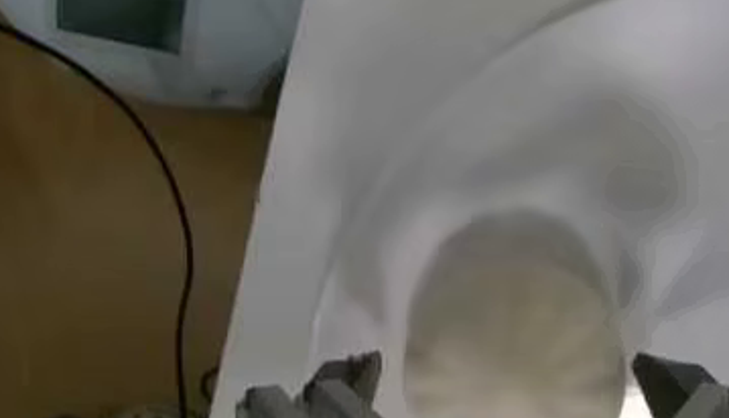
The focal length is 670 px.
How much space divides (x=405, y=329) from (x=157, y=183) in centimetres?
89.3

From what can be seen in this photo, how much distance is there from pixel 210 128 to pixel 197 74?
188 mm

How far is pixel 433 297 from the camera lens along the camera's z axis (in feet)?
0.80

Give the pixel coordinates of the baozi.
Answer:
(512, 317)

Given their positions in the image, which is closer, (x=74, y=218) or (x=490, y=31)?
(x=490, y=31)

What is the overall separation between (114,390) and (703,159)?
1043 millimetres

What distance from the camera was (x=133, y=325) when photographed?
1091 mm

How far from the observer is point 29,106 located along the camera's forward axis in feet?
3.73

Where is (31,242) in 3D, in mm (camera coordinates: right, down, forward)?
(-510, 52, 1139)

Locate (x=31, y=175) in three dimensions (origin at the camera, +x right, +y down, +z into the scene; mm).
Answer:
(-511, -52, 1139)

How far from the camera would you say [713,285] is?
0.776 ft

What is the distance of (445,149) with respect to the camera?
0.789 feet

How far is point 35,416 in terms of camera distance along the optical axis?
113.4cm

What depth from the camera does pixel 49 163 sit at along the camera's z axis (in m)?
1.13

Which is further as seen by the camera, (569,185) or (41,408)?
(41,408)

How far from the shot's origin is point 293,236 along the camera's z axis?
277mm

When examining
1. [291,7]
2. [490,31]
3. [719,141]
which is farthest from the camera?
[291,7]

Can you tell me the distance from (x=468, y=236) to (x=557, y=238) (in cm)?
3.5
